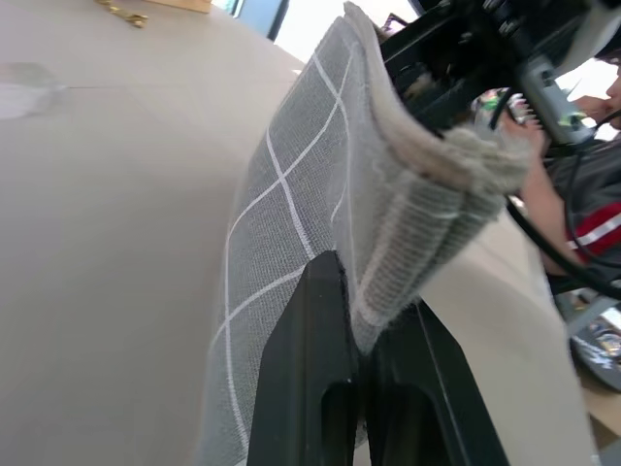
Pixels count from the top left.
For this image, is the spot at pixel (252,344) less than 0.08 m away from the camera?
No.
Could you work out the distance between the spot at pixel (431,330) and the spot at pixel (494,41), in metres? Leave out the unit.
0.127
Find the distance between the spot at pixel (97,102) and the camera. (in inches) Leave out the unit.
9.9
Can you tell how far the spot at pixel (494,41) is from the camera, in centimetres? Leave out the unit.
14.1
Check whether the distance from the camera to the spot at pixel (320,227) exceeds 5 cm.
Yes.
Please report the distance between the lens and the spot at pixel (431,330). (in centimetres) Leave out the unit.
6.4
